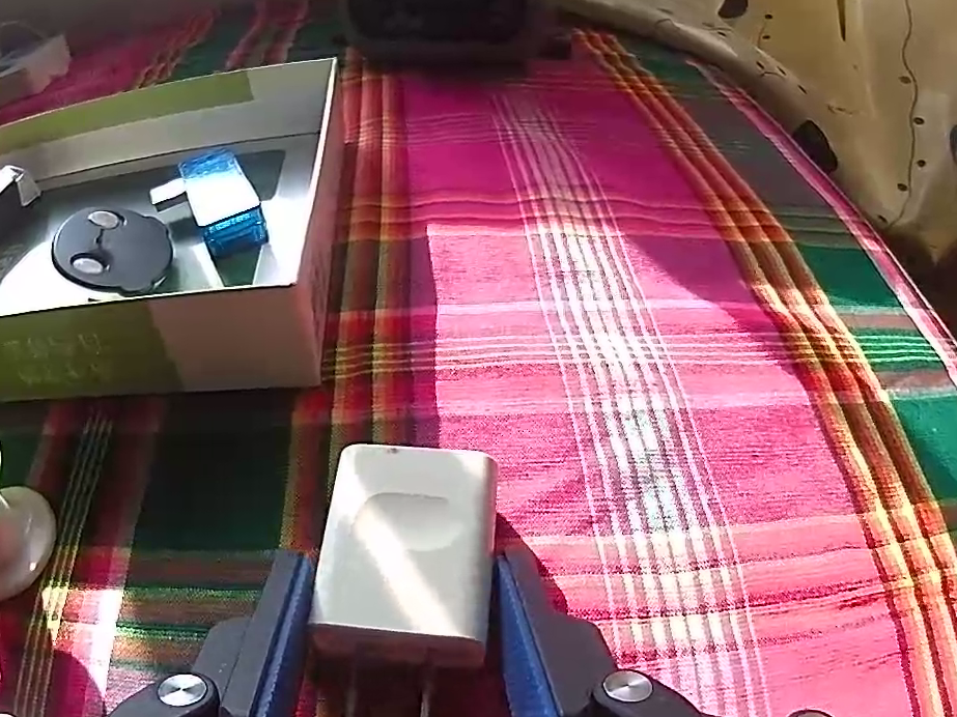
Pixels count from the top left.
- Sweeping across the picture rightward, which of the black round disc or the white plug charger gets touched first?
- The black round disc.
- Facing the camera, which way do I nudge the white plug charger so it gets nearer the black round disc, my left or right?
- Right.
